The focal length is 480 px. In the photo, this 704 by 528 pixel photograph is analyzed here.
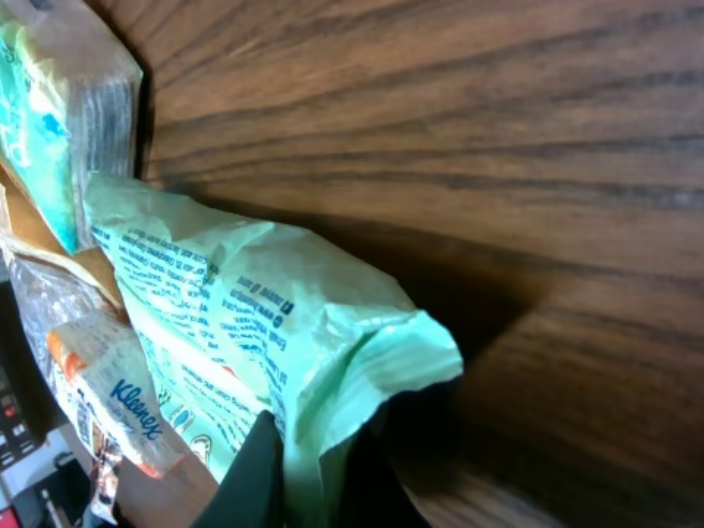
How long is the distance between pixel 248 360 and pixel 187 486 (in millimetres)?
205

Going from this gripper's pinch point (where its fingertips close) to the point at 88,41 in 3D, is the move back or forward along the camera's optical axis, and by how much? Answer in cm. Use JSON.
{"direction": "forward", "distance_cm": 2.9}

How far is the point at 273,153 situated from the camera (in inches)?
3.96

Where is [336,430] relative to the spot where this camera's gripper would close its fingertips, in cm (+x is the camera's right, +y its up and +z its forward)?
(0.4, 0.9, -2.3)

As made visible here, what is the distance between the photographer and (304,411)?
2.78 inches

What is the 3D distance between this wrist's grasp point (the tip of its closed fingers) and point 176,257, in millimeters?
47

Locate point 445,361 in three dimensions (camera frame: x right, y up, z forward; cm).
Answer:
(1.4, -1.5, 7.2)

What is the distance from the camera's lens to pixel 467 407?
8.5cm

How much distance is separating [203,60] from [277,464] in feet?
0.291

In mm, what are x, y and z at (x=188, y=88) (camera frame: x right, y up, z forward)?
(-41, 44, 116)

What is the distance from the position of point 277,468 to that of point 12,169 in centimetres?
13.4

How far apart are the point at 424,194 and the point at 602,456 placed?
4.6cm

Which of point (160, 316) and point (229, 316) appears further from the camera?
point (160, 316)

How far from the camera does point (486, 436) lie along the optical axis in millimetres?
84

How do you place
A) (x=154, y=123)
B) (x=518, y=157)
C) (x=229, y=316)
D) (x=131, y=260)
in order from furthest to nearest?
(x=154, y=123)
(x=131, y=260)
(x=229, y=316)
(x=518, y=157)

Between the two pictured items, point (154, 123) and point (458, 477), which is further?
point (154, 123)

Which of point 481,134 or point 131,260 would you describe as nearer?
point 481,134

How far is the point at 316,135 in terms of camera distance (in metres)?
0.090

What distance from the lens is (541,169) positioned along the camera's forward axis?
6.3 cm

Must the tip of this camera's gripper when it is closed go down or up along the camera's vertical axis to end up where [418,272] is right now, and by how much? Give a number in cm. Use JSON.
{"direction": "up", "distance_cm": 3.3}

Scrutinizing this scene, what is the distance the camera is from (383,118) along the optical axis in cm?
7.7

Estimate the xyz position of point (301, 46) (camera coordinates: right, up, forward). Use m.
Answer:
(-0.009, 0.039, 0.084)

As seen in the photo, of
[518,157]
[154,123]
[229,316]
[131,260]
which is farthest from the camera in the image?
[154,123]

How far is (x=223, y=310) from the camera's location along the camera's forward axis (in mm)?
90

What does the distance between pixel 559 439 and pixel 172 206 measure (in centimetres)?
9.5

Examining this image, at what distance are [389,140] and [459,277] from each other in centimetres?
2.5

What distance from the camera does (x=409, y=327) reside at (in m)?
0.070
